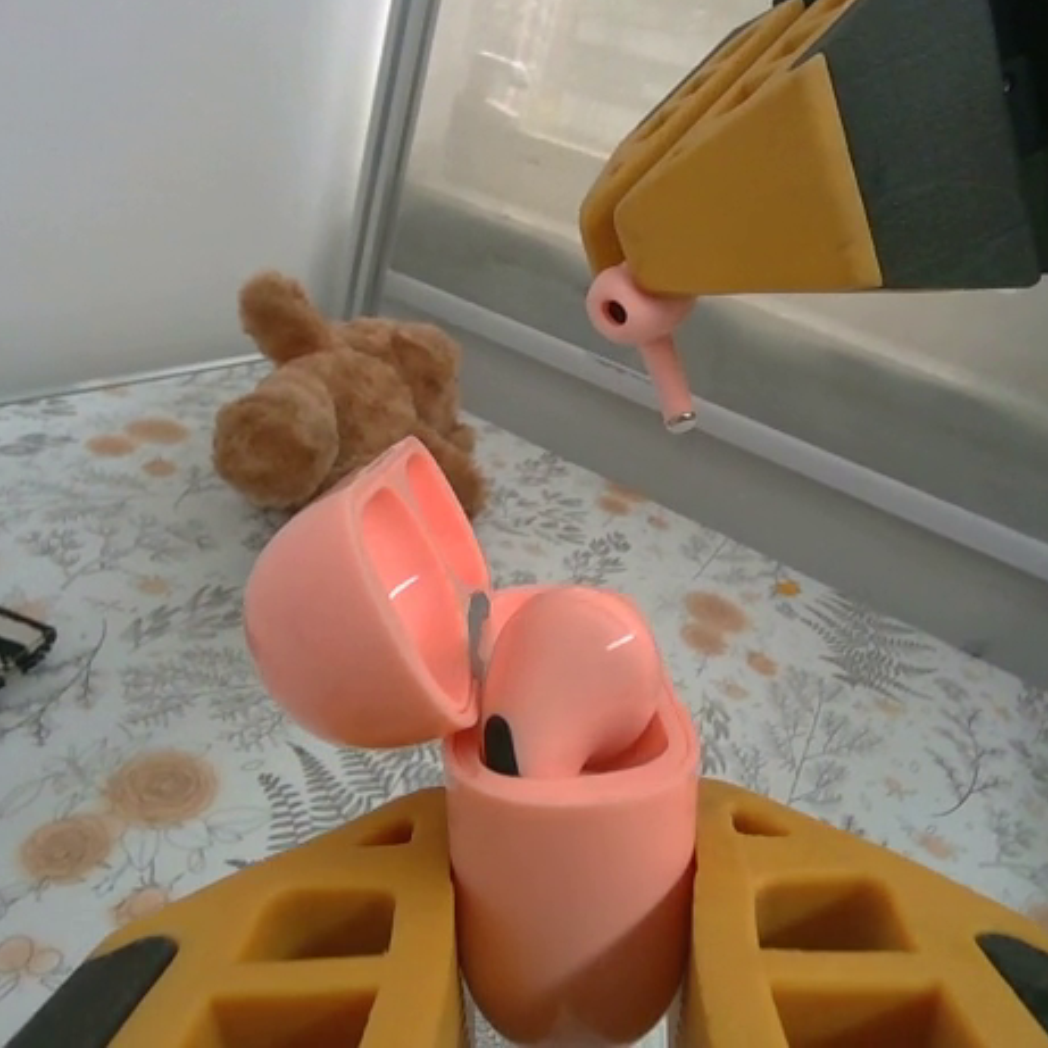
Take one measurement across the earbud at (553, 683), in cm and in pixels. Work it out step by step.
Physical span ≈ 1.4 cm
Edges: (485, 683), (662, 683)
Span in the image = 662 - 485 = 177 px
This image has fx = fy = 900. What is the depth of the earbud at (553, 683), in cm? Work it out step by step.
Distance = focal length × physical span / span in the image = 900 × 1.4 / 177 = 7.1 cm
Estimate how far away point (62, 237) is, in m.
0.638
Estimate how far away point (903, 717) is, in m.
0.550
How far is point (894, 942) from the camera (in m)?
0.064
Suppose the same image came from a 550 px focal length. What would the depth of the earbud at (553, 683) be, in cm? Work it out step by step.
Distance = focal length × physical span / span in the image = 550 × 1.4 / 177 = 4.4 cm
